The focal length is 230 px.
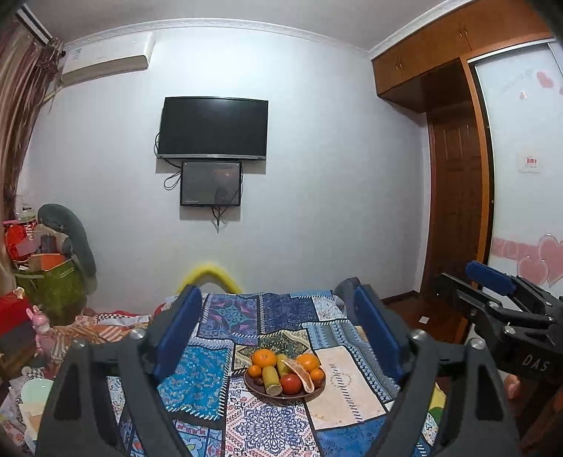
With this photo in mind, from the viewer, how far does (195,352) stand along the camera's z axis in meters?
0.529

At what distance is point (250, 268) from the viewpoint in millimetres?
1590

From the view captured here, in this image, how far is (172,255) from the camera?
4.637ft

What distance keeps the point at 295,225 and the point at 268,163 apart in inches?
18.79

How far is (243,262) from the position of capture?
1.569m

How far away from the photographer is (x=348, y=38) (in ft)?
4.835

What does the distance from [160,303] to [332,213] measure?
144.8cm

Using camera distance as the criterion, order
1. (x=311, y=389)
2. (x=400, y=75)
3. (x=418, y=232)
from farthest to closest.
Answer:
1. (x=418, y=232)
2. (x=400, y=75)
3. (x=311, y=389)

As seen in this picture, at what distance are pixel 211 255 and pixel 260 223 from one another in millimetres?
396

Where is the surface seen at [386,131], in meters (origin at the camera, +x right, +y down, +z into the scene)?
(0.972, -0.894, 1.819)

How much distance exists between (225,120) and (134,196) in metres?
0.794

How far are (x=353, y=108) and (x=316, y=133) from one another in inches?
18.35

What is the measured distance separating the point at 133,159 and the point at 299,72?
4.620 feet

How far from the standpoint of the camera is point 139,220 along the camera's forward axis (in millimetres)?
1319

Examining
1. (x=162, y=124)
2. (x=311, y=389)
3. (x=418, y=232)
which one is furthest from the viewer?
(x=418, y=232)

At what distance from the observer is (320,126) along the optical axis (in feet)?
5.313

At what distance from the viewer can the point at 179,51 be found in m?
1.216

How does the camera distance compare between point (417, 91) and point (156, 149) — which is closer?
point (156, 149)

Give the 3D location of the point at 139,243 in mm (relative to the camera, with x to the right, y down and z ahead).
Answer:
(-963, 106, 1331)

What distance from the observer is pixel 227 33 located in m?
1.291

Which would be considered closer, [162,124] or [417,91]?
[162,124]

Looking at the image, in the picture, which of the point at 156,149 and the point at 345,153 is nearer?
the point at 156,149

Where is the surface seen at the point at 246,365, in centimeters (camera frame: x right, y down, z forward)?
(-9.2, 36.1, 52.0)
